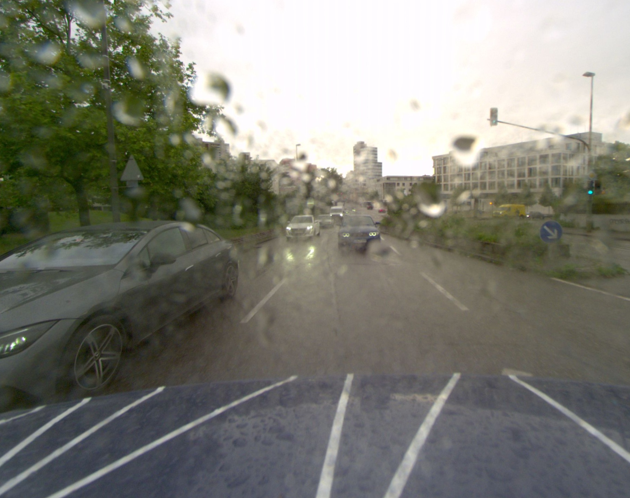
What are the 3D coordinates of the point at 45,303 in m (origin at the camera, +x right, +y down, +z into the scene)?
(-2.31, 0.45, 3.11)

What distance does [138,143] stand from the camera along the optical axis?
11.6 metres

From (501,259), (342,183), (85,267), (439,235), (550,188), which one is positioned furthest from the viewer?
(550,188)

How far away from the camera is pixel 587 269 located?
6566 millimetres

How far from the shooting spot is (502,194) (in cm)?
5885

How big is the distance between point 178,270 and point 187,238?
0.78 meters

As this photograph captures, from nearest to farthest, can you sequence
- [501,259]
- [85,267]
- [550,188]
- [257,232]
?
[85,267] → [501,259] → [257,232] → [550,188]

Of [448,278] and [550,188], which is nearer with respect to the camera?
[448,278]

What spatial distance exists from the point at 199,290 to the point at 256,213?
1961cm

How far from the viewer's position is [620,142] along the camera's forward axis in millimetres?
39178

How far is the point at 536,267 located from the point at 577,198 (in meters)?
26.7

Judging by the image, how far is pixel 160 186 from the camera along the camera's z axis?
46.0ft

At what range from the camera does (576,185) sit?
2576 centimetres

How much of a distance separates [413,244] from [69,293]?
1323cm

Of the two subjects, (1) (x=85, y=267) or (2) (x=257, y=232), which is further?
(2) (x=257, y=232)

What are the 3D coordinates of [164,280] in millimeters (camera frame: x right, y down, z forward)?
(-1759, 351, 4076)

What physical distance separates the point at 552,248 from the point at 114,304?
863cm

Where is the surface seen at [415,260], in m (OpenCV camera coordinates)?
(3.28, 0.37, 9.95)

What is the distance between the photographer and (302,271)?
9279 mm

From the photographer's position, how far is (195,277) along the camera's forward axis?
16.1ft

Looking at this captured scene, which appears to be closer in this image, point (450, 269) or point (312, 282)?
point (312, 282)

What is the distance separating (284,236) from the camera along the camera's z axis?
882 inches

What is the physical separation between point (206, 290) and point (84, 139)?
29.2 feet
